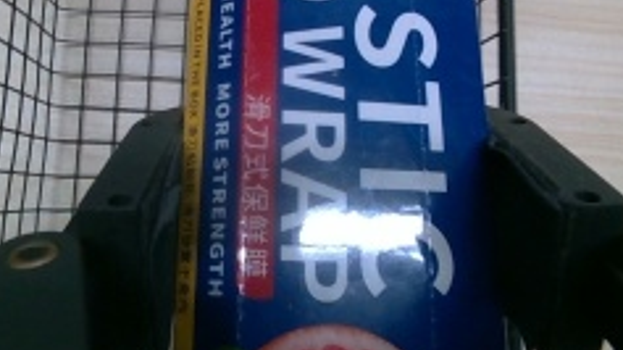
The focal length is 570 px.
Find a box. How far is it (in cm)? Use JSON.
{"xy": [340, 330], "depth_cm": 7.5}
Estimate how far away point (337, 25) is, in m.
0.088
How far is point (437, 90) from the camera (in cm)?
8.8
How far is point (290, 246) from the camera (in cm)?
7.7
